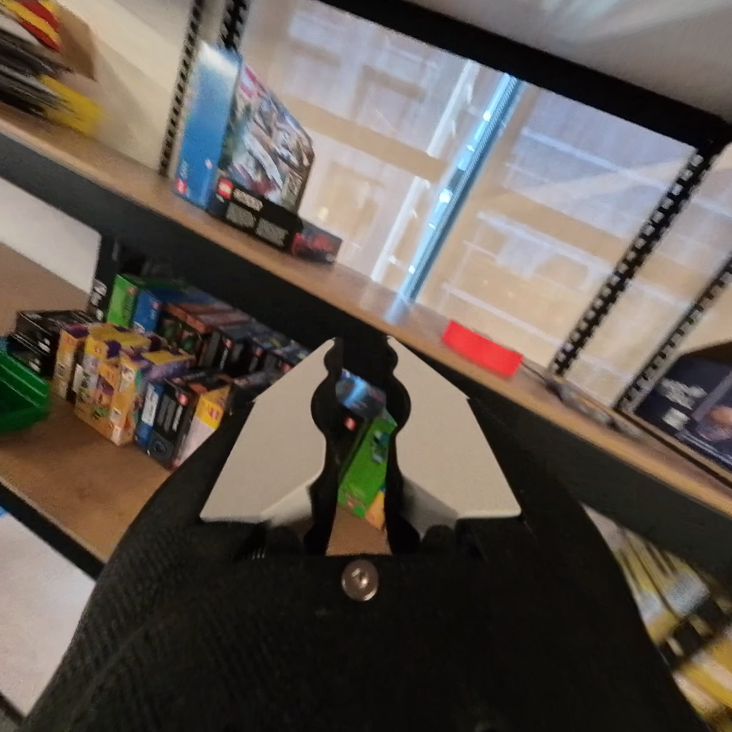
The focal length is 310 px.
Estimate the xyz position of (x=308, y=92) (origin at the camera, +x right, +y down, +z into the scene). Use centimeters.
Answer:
(-15.6, -74.1, 83.1)

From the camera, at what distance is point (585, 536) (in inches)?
2.35

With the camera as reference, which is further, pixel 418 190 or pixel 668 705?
pixel 418 190

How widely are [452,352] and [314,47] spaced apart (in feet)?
3.235

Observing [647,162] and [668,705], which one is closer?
[668,705]

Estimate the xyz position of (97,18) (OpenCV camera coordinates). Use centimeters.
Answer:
(-82.6, -106.9, 94.6)

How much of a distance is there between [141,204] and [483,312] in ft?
2.461

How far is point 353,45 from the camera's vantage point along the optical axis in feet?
2.557

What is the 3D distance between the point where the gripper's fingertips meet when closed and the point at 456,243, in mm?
771

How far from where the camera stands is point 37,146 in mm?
353

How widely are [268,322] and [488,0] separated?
2.734 feet

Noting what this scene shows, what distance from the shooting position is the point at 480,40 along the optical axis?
0.701 metres

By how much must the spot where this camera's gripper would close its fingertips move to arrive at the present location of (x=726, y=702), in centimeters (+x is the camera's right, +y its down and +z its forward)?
(55.8, 53.3, 32.1)

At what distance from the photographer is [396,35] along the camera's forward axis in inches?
29.61

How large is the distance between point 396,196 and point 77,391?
89.8 centimetres

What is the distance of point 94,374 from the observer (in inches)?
24.98

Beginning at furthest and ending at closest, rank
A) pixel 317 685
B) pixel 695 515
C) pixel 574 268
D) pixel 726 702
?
pixel 574 268
pixel 726 702
pixel 695 515
pixel 317 685

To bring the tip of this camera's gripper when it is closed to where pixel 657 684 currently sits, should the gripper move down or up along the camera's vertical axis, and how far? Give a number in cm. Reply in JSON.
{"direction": "down", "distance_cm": 5.8}

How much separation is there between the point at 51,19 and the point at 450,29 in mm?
894

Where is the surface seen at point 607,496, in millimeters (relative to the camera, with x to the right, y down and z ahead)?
(207, 112, 264)

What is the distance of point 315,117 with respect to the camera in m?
0.839

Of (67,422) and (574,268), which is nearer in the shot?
(67,422)

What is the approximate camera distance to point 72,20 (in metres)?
0.656

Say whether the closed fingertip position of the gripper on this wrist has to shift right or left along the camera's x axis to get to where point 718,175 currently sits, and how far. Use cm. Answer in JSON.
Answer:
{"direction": "right", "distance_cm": 74.0}

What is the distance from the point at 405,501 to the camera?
0.233 feet

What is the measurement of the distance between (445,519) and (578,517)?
0.027m

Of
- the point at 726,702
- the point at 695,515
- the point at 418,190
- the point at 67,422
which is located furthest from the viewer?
the point at 418,190
